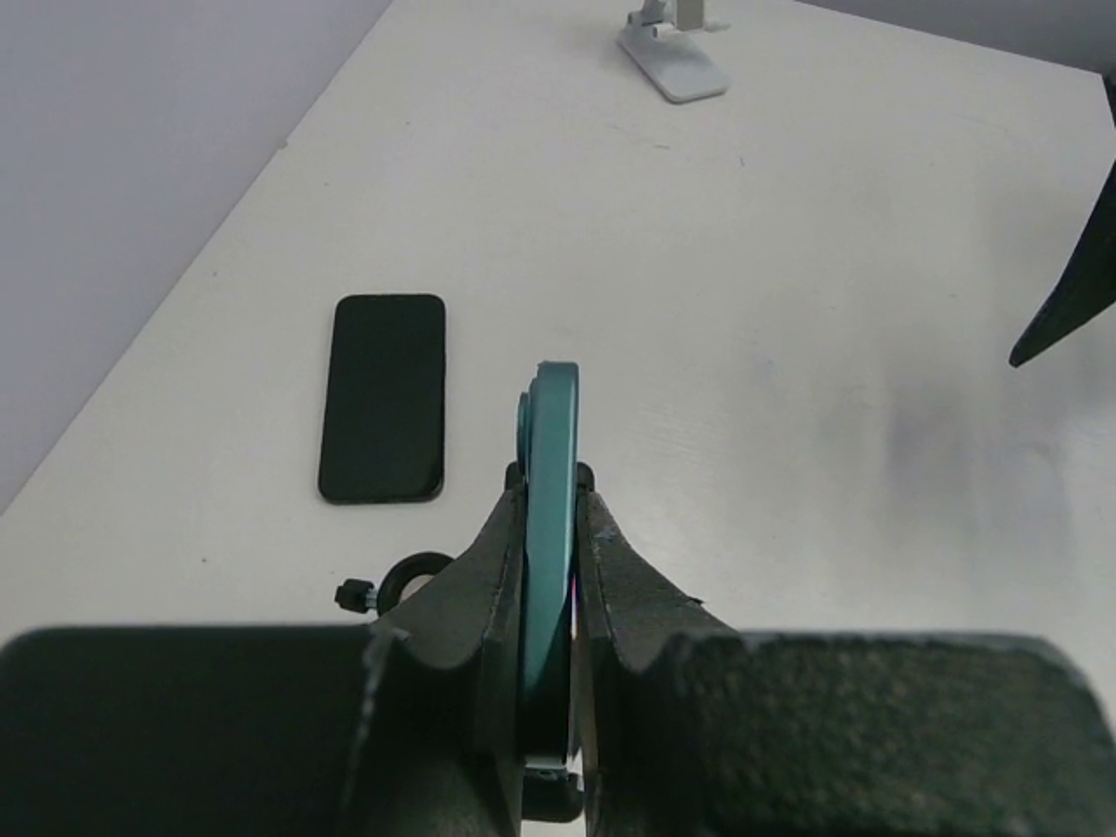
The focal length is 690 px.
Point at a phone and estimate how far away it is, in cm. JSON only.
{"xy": [386, 391], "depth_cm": 41.8}
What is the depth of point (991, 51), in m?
0.701
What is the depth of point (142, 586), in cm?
35.2
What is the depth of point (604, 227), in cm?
51.6
